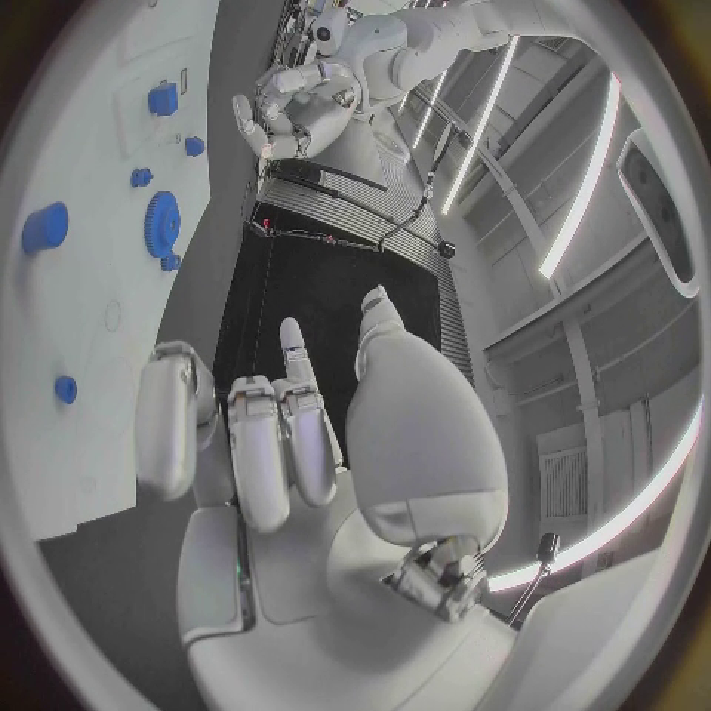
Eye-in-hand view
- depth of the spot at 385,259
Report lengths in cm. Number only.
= 127.7
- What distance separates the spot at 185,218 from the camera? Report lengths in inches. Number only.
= 8.0
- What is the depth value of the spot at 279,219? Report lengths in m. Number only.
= 0.921
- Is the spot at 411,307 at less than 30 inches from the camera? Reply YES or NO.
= NO
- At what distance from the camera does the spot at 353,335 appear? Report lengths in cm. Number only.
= 105.6
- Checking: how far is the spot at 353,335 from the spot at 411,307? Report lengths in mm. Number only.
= 507
